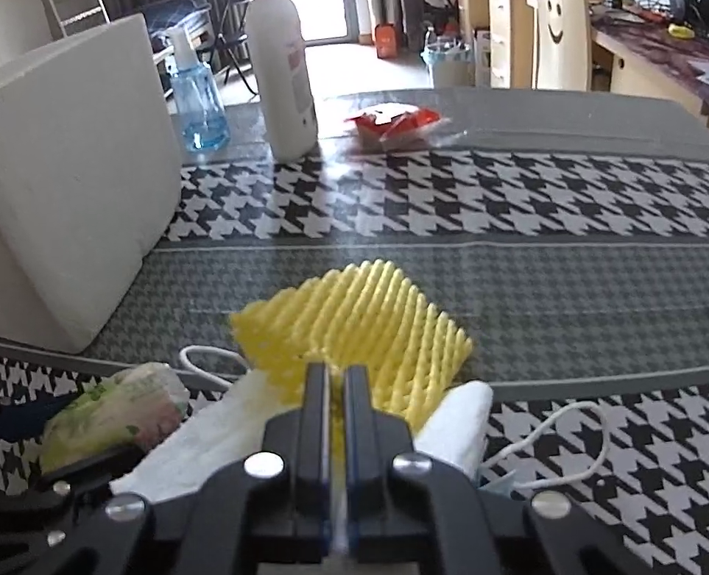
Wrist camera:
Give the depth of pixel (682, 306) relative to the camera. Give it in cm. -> 21.7 cm
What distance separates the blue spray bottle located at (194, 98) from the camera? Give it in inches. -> 15.4 in
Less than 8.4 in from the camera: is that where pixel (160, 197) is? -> No
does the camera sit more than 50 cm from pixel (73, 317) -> No
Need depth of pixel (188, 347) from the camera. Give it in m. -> 0.233 m
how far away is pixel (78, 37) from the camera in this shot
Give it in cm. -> 24.7 cm
